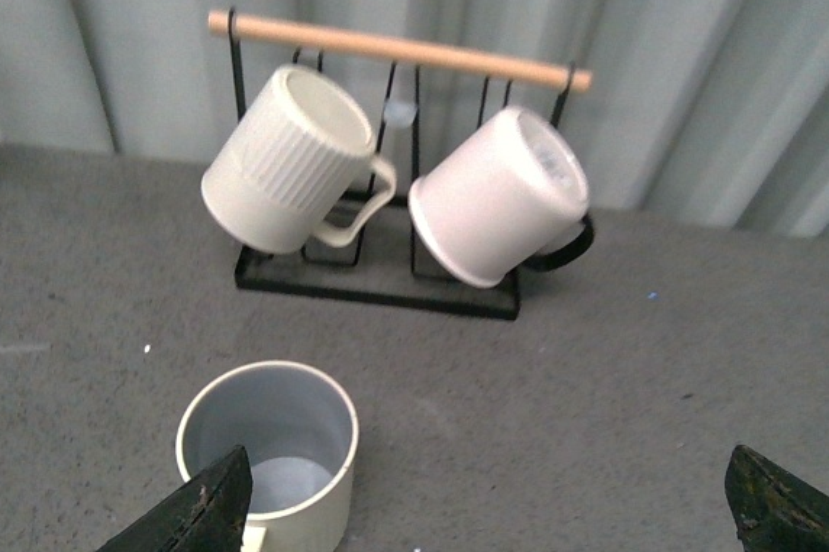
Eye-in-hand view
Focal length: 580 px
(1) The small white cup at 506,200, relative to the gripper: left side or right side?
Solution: right
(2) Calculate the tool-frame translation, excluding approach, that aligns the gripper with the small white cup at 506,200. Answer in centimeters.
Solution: right 3.7, down 3.7
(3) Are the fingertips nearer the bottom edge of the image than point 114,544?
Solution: no
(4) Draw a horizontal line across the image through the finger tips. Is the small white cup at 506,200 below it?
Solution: no
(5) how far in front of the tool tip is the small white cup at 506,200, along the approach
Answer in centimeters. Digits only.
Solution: 26.9
